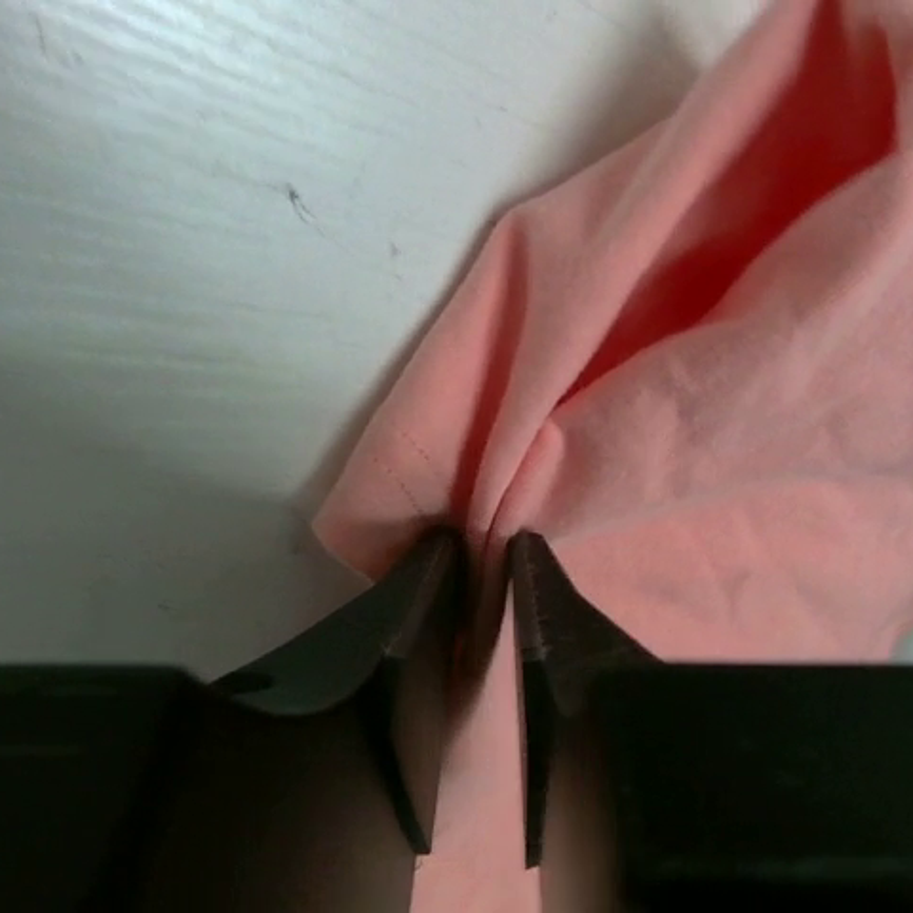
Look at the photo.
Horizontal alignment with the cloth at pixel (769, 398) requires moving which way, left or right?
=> Right, as far as I can tell.
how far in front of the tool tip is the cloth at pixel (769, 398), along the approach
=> The cloth at pixel (769, 398): 0.024 meters.
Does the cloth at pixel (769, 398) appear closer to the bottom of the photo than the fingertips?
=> No.
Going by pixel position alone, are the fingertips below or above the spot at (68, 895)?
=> The fingertips appear above the spot at (68, 895) in the image.
